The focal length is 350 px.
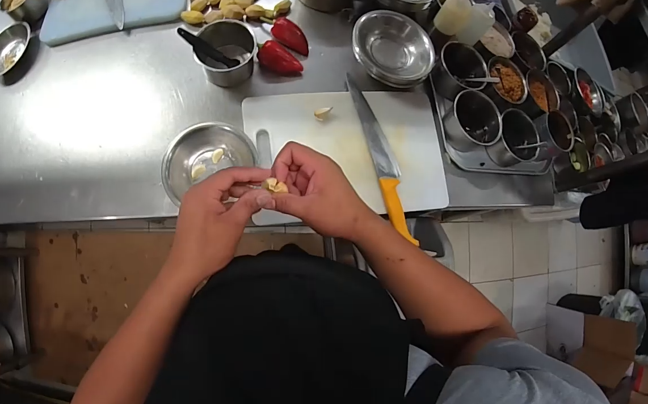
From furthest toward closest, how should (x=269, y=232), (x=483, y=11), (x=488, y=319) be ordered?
(x=269, y=232)
(x=483, y=11)
(x=488, y=319)

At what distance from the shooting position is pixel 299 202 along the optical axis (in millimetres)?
401

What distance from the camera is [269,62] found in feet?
2.181

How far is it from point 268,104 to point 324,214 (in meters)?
0.346

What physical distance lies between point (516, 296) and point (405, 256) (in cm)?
163.0

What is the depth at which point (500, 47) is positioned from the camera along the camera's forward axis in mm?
728

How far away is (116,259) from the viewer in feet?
4.532

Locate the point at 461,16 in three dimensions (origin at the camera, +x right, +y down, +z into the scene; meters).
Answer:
(0.312, -0.395, 0.634)

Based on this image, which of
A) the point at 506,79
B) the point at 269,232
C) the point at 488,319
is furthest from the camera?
the point at 269,232

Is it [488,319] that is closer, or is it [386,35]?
[488,319]

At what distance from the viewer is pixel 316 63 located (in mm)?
711

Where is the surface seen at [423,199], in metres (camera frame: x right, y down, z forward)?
(0.207, -0.007, 0.701)

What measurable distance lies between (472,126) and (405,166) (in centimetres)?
20.2

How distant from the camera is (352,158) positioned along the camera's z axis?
682mm

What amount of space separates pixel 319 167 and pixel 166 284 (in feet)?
0.727

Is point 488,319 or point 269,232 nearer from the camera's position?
point 488,319

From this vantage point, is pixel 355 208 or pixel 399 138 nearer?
pixel 355 208

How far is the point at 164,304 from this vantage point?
0.331 metres

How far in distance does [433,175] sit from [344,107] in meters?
0.229

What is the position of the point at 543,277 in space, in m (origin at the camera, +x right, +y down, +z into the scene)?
(1.315, 0.410, 1.730)

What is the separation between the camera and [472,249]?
5.412 ft

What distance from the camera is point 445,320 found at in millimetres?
395

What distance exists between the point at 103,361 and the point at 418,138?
67.4cm
